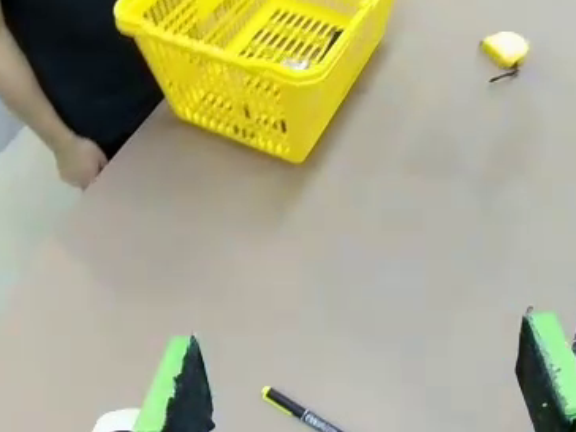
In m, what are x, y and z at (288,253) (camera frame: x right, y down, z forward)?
(0.001, 0.043, 0.638)

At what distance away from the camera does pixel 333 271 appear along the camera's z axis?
0.625 metres

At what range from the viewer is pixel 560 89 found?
76.2cm

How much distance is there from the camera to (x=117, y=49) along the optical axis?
81.7 centimetres

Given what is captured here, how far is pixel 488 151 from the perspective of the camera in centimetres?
70.6

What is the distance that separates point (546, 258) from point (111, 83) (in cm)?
67.7

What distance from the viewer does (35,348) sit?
584 mm

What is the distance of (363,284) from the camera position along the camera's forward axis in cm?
61.5

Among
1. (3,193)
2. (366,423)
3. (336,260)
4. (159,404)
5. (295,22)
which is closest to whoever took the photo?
(159,404)

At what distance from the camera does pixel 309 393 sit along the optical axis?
0.554m

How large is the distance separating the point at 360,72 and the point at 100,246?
40.9 cm

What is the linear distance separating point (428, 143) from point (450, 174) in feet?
0.179

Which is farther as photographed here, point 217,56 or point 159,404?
point 217,56

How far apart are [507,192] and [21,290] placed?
0.596 meters

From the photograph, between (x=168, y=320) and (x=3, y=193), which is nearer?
(x=168, y=320)

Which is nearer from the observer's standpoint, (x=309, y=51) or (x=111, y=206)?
(x=111, y=206)

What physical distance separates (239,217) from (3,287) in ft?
4.187

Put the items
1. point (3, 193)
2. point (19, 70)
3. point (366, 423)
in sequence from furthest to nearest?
point (3, 193) > point (19, 70) > point (366, 423)

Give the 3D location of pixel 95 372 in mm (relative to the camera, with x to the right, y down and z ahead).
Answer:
(-204, 168, 571)

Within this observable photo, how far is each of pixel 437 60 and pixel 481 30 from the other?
0.111m

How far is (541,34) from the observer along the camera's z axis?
0.826 meters

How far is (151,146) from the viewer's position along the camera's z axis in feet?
2.386

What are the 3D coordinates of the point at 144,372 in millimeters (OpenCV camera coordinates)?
(-149, 164, 571)
